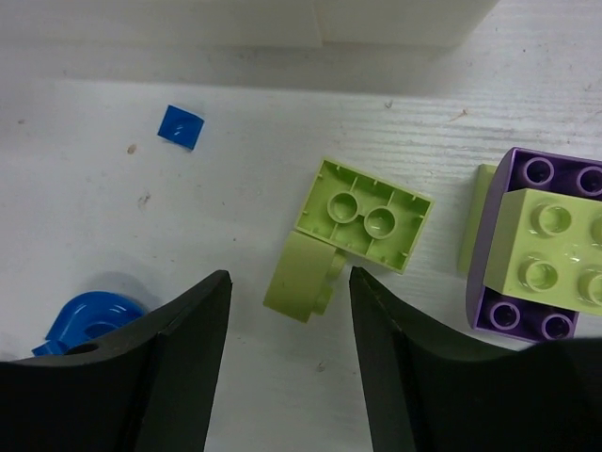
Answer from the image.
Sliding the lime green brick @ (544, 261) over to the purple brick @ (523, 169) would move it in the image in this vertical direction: up.
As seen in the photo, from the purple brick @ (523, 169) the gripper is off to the left.
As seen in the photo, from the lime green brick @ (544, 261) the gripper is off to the left.
